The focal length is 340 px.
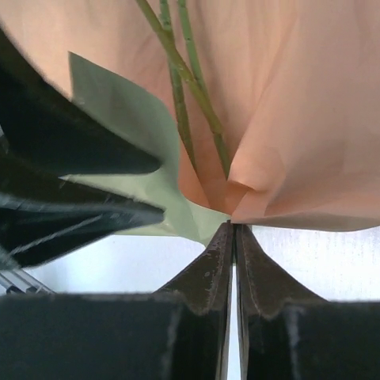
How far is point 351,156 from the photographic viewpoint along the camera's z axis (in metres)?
0.15

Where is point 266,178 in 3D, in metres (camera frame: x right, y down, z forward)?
(0.042, -0.006, 0.183)

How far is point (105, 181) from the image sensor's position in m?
0.24

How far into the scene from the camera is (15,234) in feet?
0.56

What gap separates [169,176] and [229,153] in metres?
0.04

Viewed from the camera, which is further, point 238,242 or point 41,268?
point 41,268

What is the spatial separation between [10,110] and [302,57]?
137mm

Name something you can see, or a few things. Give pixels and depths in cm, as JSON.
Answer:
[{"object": "stems", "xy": [173, 72], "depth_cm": 22.0}]

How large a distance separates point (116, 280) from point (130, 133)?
184 millimetres

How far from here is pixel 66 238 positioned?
189mm

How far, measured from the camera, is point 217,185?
0.673 feet

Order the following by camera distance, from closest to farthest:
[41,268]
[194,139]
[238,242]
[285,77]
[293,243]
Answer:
[238,242] < [285,77] < [293,243] < [194,139] < [41,268]

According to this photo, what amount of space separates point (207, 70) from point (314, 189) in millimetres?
95

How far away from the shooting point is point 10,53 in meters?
0.15

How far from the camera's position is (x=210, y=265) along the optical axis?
0.10 metres

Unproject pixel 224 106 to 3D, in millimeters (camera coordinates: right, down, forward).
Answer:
(21, -49, 201)

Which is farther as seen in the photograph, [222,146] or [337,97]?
[222,146]

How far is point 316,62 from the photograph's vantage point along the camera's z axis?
0.492 feet
